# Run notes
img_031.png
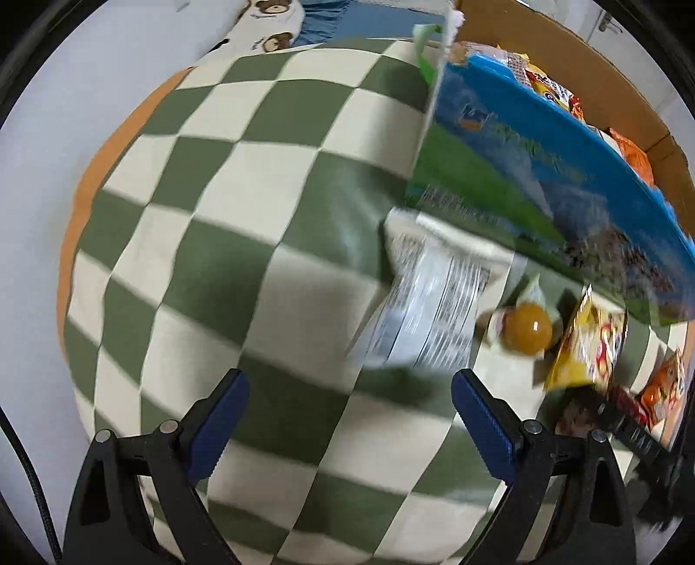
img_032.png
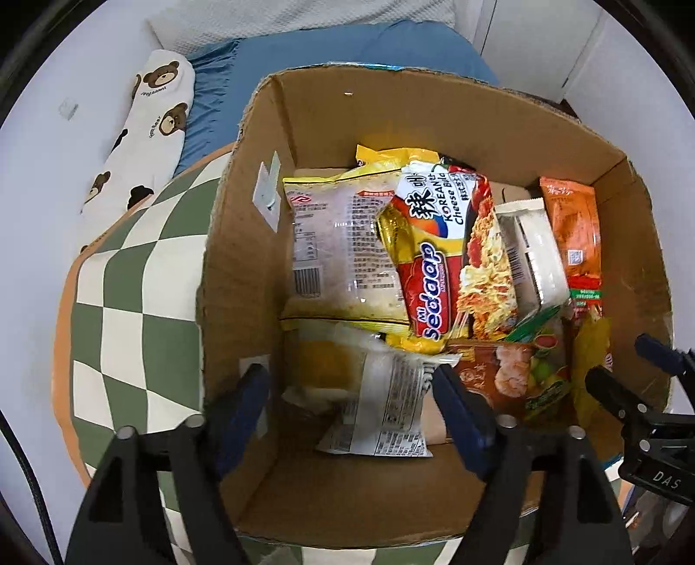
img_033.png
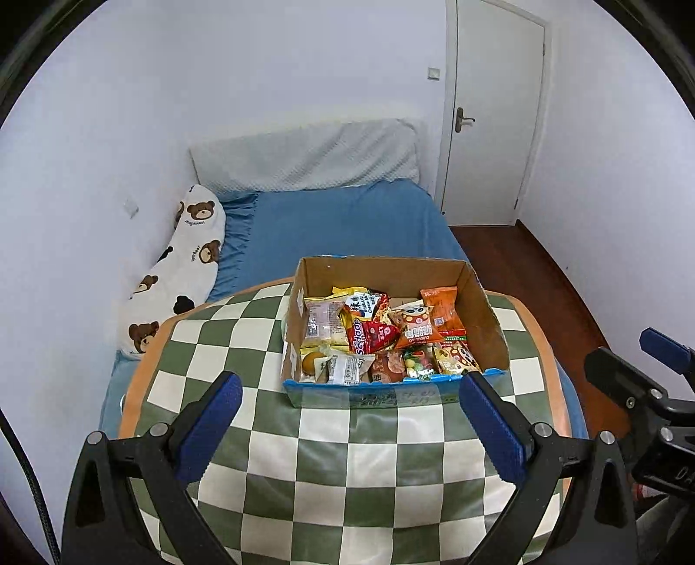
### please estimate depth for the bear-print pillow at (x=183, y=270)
Roughly 107.9 centimeters

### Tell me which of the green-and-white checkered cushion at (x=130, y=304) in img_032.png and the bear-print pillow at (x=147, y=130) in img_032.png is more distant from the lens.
The bear-print pillow

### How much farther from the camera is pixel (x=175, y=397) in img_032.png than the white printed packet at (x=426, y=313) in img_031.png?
3.8 centimeters

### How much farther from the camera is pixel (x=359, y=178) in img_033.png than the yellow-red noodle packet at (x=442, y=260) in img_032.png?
150.8 centimeters

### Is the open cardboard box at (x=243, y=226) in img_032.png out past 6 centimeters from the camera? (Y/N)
Y

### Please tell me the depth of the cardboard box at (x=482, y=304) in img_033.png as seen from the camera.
Roughly 44.6 centimeters

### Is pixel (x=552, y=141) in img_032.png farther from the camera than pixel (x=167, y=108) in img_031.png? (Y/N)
N

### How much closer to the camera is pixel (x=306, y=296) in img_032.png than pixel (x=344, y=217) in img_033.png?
124.6 centimeters

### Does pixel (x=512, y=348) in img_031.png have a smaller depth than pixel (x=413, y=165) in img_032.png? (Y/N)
Y

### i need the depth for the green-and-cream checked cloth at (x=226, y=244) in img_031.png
Roughly 17.7 centimeters

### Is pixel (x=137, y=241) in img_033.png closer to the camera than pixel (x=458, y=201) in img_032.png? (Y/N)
N

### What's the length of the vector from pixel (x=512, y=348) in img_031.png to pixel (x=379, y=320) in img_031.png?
Roughly 9.9 centimeters

